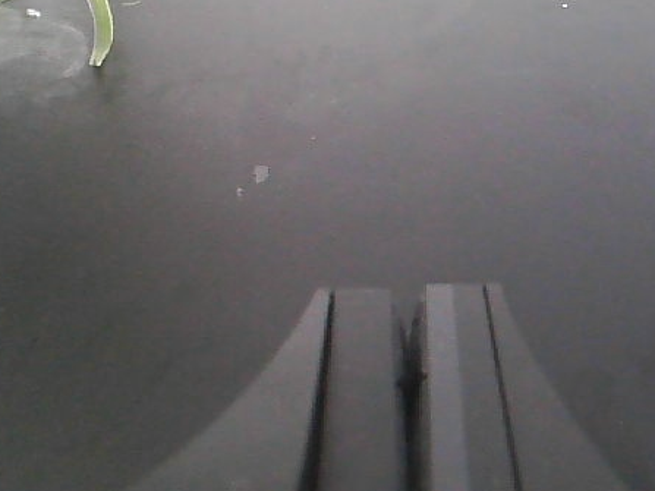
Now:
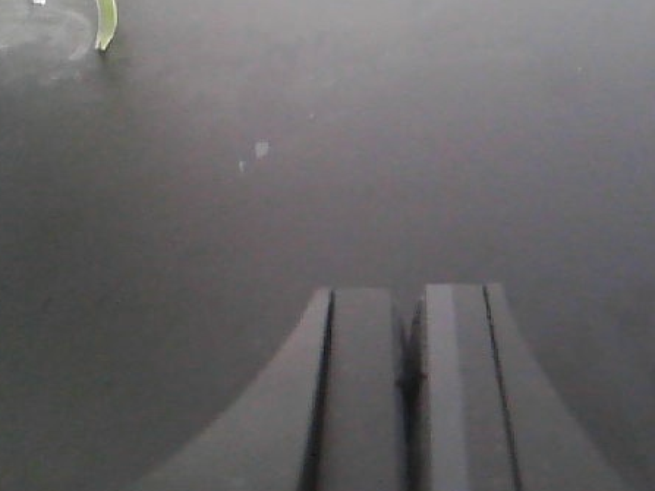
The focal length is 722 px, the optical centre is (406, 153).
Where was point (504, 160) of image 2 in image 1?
[516, 184]
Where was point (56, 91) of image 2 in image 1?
[49, 109]
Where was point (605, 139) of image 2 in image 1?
[621, 162]
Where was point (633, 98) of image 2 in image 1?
[649, 118]
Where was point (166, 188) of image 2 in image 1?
[161, 214]
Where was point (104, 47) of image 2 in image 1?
[100, 63]
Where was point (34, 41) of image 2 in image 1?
[28, 56]
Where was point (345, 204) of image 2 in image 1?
[349, 232]
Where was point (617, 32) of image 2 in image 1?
[630, 48]
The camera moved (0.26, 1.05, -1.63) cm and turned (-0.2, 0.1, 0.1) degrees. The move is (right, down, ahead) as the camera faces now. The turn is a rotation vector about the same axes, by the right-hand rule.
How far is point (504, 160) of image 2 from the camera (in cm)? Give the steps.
In image 1: (516, 184)
Lens distortion: small
With the camera's turn undone = (516, 184) rotated by (0.2, -0.1, -0.1) degrees = (515, 181)
Disparity in y = 181 - 160 = 21 px
Pixels from centre = 181 - 153 = 28 px
Depth = (focal length × move down - pixels from centre × move ahead) / disparity = (722 × 1.05 - 28 × (-1.63)) / 21 = (758.1 - (-45.64)) / 21 = 803.74 / 21 = 38.3 cm
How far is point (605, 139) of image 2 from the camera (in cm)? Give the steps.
In image 1: (621, 162)
Lens distortion: small
With the camera's turn undone = (621, 162) rotated by (0.2, -0.1, -0.1) degrees = (620, 159)
Disparity in y = 159 - 139 = 20 px
Pixels from centre = 159 - 153 = 6 px
Depth = (focal length × move down - pixels from centre × move ahead) / disparity = (722 × 1.05 - 6 × (-1.63)) / 20 = (758.1 - (-9.78)) / 20 = 767.88 / 20 = 38.4 cm
